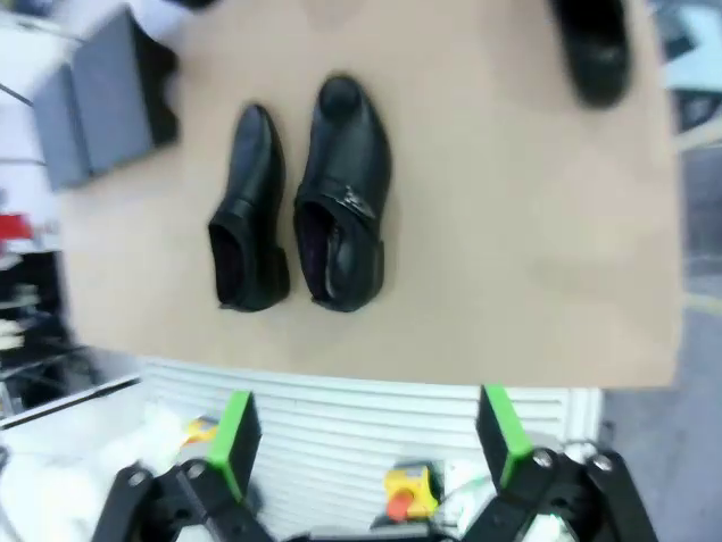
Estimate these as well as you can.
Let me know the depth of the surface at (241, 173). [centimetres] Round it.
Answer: Roughly 49 centimetres.
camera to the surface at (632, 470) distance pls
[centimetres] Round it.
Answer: Roughly 109 centimetres.
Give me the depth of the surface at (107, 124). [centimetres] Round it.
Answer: Roughly 58 centimetres.
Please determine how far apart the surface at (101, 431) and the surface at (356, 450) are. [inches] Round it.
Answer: Roughly 31 inches.
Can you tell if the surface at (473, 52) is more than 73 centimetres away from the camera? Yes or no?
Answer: No.
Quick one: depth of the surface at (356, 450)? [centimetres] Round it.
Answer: Roughly 71 centimetres.
